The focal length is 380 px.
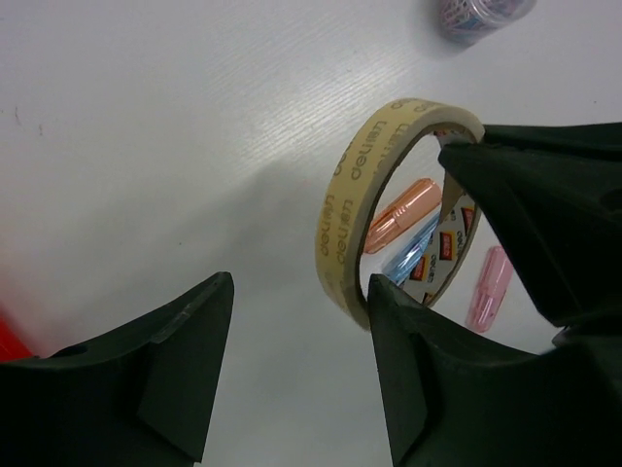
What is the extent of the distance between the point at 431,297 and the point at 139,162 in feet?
0.740

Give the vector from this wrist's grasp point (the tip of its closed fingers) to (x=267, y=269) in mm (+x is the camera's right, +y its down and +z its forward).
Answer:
(-32, 8, 163)

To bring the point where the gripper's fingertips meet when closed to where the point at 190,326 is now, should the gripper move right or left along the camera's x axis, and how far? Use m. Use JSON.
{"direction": "left", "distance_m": 0.027}

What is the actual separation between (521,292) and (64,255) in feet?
1.322

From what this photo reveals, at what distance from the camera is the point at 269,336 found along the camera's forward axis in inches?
12.64

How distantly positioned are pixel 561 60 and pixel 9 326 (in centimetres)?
51.1

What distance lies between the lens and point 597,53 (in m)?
0.354

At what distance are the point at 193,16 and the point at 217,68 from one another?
3.9 cm

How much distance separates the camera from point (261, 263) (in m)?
0.311

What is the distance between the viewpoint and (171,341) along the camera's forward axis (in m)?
0.087

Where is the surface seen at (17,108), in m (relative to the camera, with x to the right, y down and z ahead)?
(-0.202, -0.089, 0.257)

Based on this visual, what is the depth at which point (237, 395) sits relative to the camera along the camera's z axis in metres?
0.322

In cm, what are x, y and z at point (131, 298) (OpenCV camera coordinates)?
(-14.0, 4.6, 29.2)

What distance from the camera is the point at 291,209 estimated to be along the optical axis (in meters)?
0.310

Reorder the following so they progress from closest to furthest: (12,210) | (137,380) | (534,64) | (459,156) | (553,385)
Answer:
(553,385), (137,380), (459,156), (12,210), (534,64)

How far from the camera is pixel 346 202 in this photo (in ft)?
0.409

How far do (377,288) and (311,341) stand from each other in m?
0.217

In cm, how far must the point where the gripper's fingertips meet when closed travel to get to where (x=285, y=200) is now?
16.5

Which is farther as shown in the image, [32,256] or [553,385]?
[32,256]

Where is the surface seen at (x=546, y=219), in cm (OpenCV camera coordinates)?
(7.1, -0.6, 11.5)

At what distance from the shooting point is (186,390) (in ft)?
0.317

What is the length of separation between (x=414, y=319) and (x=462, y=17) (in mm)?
288

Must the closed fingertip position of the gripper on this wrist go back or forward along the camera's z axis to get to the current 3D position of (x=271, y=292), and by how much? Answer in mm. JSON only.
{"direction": "forward", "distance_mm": 166}

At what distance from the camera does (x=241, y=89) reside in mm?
288

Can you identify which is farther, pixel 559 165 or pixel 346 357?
pixel 346 357

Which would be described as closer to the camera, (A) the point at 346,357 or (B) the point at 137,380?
(B) the point at 137,380

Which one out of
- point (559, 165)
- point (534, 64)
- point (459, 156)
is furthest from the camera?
point (534, 64)
